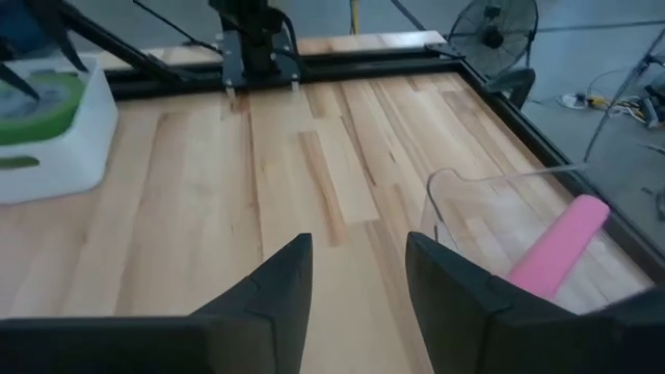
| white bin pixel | <62, 156> |
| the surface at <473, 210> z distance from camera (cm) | 40.3 |
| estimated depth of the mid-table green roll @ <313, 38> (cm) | Not in the image. |
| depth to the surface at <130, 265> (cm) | 34.0 |
